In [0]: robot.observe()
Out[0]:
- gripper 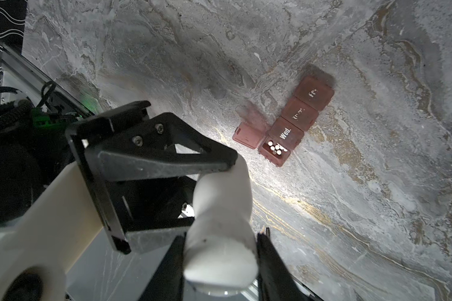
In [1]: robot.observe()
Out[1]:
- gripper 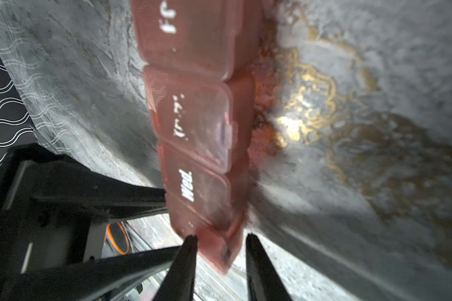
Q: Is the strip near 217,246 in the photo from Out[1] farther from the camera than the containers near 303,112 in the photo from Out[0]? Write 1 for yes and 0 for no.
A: 0
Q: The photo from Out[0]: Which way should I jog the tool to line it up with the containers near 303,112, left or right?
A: right
